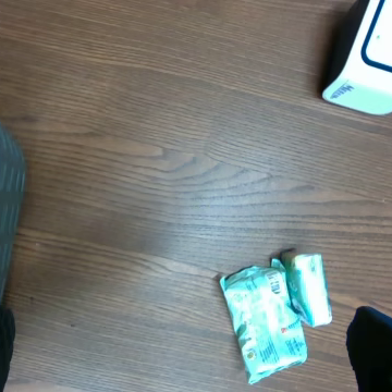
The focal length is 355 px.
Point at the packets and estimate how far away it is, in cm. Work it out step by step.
Pixel: (269, 325)
Endpoints: (249, 267), (279, 369)
Apparent size = √((279 - 249)² + (369 - 267)²) = 106 px
Real size ≈ 11.3 cm
Distance = focal length × real size / apparent size = 355 × 11.3 / 106 = 37.8 cm
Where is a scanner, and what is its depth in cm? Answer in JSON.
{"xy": [388, 49], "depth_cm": 36.5}
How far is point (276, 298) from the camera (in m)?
0.39
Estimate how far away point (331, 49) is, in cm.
43.4
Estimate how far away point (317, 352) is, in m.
0.42
